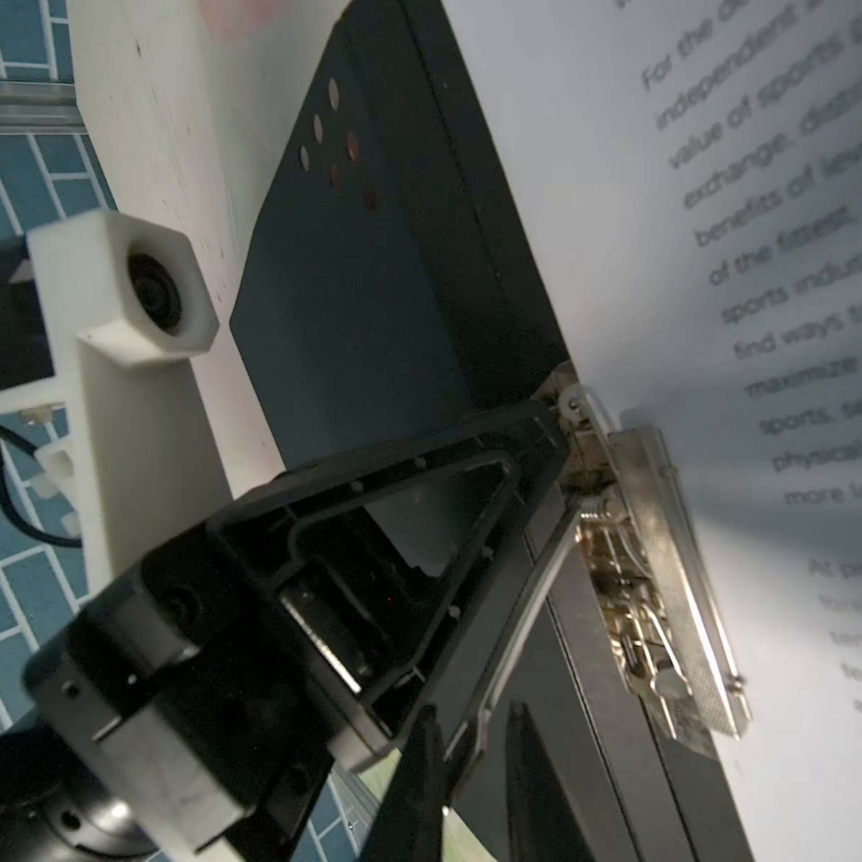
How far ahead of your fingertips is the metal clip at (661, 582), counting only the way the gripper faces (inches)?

approximately 1.0 inches

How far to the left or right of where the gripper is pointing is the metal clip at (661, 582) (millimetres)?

47 millimetres to the right

